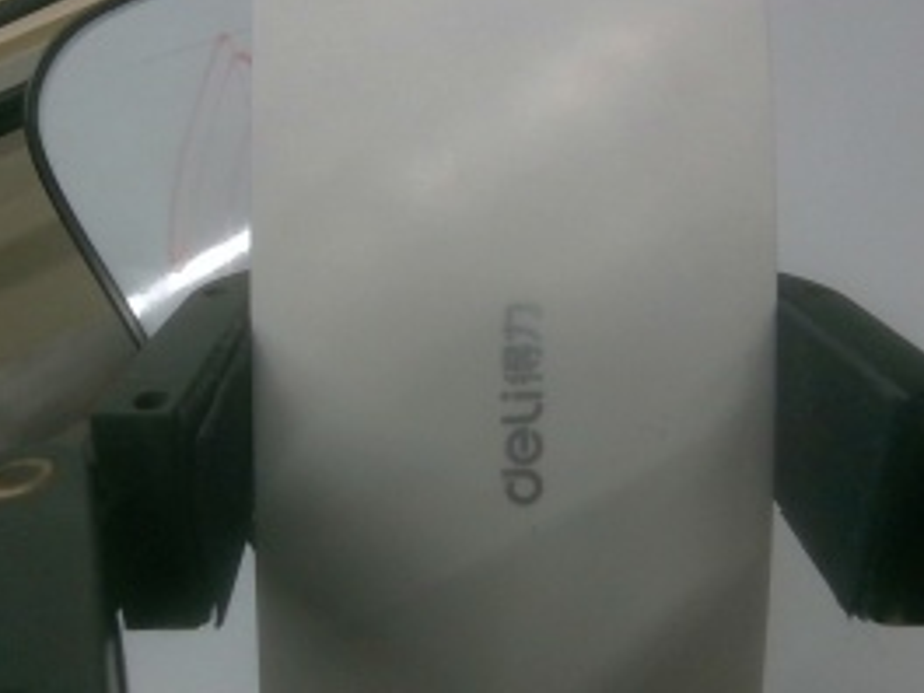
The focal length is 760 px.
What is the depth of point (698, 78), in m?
0.09
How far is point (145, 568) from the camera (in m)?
0.07
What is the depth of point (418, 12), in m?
0.09
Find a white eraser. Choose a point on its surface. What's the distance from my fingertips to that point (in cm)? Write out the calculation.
Where the fingertips would meet: pixel (499, 323), depth ≈ 11.4 cm
White eraser: pixel (512, 141), depth ≈ 8.7 cm
Forward = object depth - fingertip depth = 8.7 - 11.4 = -2.7 cm
Right of the fingertips ≈ -0.1 cm
Down from the fingertips ≈ -2.2 cm
Distance = sqrt(forward^2 + right^2 + down^2) = sqrt((-2.7)^2 + (-0.1)^2 + (-2.2)^2) = 3.5 cm
